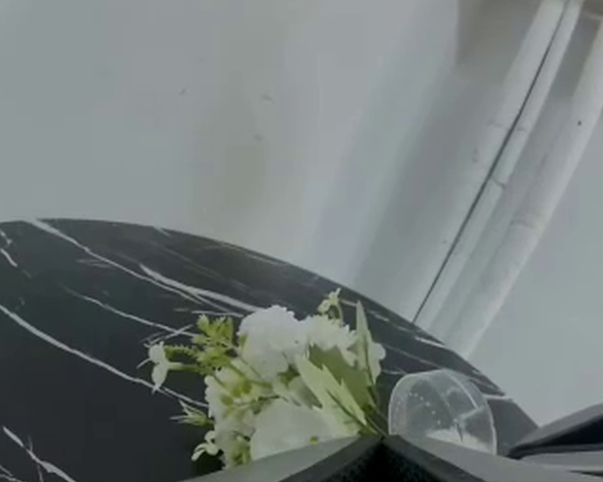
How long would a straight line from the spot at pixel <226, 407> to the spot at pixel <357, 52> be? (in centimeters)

approximately 75 centimetres

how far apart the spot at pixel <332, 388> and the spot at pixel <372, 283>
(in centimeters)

approximately 87 centimetres

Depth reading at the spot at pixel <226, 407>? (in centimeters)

approximately 13 centimetres

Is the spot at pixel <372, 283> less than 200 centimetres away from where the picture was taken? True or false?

true

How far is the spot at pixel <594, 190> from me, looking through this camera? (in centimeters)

approximately 57 centimetres

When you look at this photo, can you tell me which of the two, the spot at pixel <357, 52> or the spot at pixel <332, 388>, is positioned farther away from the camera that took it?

the spot at pixel <357, 52>

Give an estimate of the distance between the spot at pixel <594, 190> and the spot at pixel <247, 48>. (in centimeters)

approximately 94 centimetres

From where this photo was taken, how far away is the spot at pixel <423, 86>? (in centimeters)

approximately 85 centimetres

